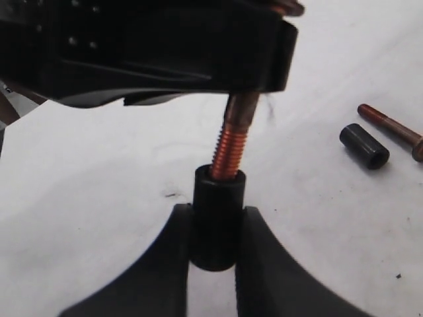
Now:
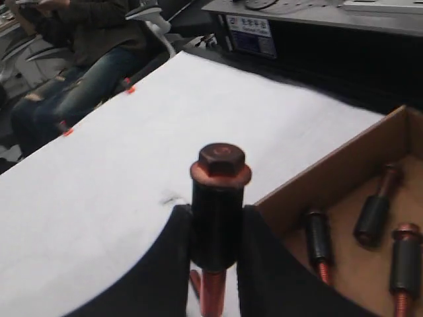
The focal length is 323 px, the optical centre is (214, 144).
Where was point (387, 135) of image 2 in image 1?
out of view
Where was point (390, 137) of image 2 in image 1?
out of view
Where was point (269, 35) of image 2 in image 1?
out of view
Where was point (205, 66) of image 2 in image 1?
out of view
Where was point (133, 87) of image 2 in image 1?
out of view
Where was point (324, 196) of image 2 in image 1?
out of view
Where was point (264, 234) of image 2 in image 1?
on the gripper
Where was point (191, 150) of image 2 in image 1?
[315, 25]
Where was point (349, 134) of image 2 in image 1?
out of view
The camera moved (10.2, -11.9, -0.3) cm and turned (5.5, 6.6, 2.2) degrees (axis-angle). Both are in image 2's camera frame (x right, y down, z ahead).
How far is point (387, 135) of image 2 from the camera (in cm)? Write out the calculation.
Match in image 1: out of view, so can't triangulate
Depth by eye ≈ 27.9 cm
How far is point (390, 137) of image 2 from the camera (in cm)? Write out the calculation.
Match in image 1: out of view, so can't triangulate
Depth by eye ≈ 28.1 cm
